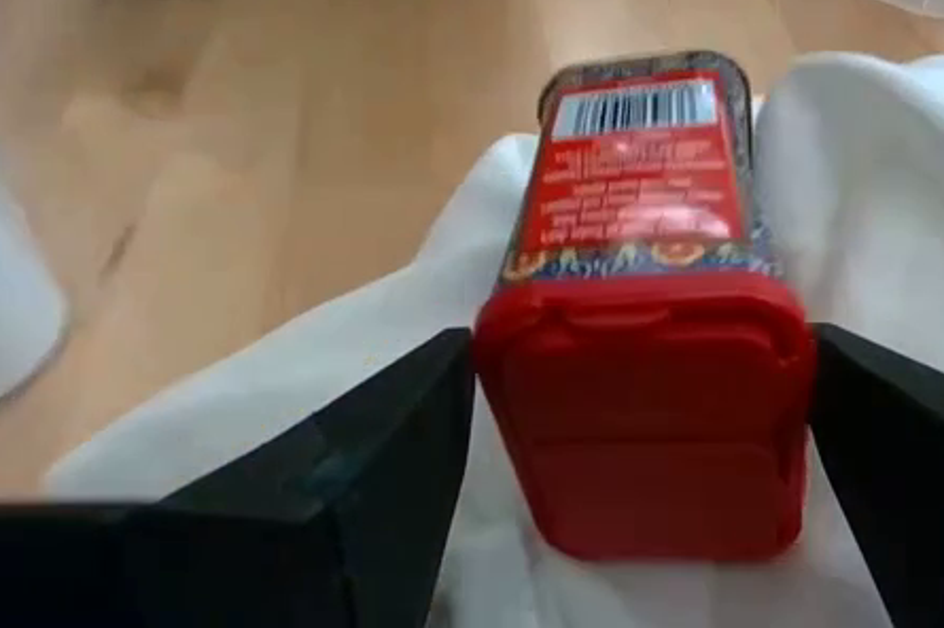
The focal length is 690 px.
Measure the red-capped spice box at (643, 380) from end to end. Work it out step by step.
True size ≈ 9.6 cm
Edge pixels: (643, 58), (643, 556)
Size in the image = 556 − 58 = 498 px
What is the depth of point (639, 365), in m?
0.092
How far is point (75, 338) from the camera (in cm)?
19.6
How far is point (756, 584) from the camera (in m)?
0.117
